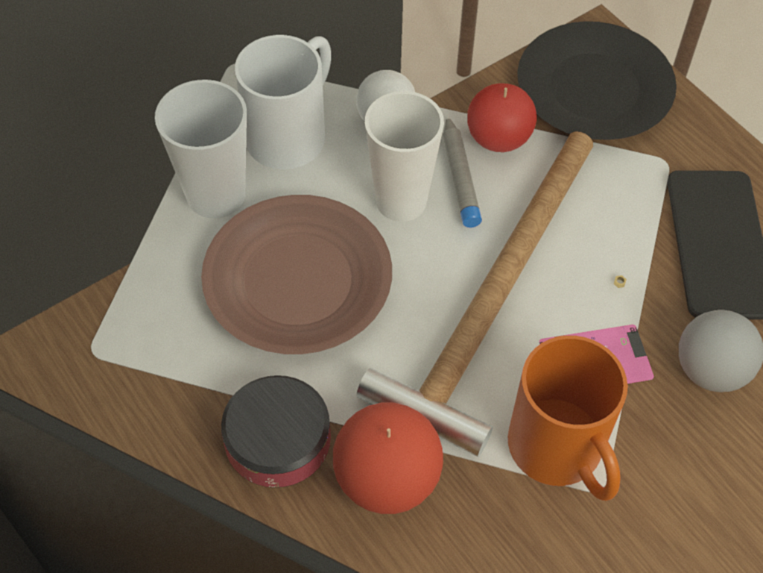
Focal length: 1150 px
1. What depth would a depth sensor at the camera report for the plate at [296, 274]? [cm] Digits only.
100.7
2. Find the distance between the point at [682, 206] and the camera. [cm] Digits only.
104.5
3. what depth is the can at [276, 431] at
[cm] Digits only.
89.2
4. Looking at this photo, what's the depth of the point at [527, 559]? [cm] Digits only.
87.6
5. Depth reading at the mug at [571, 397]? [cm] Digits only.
93.4
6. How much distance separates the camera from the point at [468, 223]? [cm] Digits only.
103.2
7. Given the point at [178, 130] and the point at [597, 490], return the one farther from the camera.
point at [178, 130]
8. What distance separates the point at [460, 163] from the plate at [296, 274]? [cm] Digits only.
18.6
